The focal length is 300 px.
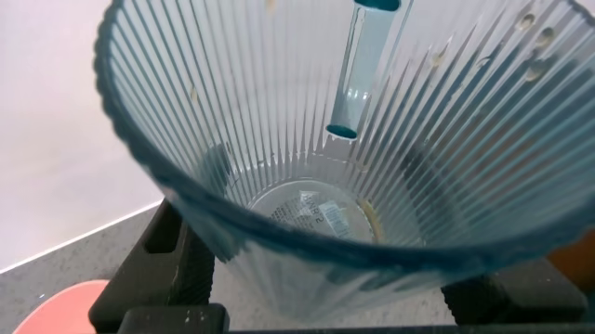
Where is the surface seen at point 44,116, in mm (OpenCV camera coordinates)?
(-228, -46, 273)

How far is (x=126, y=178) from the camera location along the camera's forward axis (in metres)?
0.36

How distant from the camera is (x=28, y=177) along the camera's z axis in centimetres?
31.2

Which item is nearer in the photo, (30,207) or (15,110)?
(15,110)

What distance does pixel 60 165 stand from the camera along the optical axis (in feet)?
1.03

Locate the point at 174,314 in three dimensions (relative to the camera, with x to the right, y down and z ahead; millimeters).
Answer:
(-24, 31, 61)

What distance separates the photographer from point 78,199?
1.162 ft

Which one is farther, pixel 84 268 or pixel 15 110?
pixel 84 268

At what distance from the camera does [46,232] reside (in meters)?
0.38

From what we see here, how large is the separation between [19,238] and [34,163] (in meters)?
0.14

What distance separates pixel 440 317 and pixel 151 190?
1.148ft

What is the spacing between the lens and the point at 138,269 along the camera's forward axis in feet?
0.23

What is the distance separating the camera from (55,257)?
0.39 meters

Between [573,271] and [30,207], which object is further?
[30,207]

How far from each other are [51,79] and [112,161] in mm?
106

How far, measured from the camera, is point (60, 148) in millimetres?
301

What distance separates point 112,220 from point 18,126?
0.548ft

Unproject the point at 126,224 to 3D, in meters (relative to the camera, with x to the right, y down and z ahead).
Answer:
(-0.217, 0.078, 0.394)

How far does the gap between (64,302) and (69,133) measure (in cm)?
16.3

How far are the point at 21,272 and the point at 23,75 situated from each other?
291 millimetres

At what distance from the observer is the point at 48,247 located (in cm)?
39.5
